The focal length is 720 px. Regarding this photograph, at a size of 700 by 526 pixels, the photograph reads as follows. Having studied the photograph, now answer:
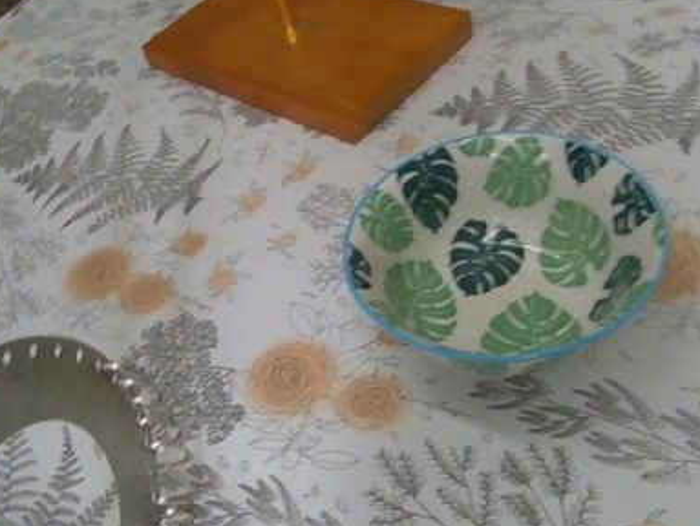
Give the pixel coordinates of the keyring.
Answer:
(31, 388)

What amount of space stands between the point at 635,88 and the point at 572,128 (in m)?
0.045

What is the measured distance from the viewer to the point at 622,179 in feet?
0.973

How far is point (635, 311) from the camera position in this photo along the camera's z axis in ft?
0.822

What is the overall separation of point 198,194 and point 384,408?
0.638ft

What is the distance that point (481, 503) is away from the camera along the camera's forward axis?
0.886 ft

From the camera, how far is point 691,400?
0.282 meters

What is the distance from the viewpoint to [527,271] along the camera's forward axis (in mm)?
328

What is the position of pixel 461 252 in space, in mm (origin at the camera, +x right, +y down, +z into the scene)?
(52, -4, 339)

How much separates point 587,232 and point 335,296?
0.120 m

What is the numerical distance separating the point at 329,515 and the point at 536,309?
12.4 centimetres

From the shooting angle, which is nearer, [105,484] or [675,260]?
[105,484]

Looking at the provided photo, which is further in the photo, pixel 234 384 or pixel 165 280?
pixel 165 280

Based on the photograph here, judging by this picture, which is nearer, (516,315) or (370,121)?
(516,315)

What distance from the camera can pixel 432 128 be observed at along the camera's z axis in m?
0.426

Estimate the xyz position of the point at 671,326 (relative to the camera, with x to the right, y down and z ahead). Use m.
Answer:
(0.135, 0.027, 0.307)

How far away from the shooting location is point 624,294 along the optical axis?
27.1 cm

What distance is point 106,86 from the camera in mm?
543
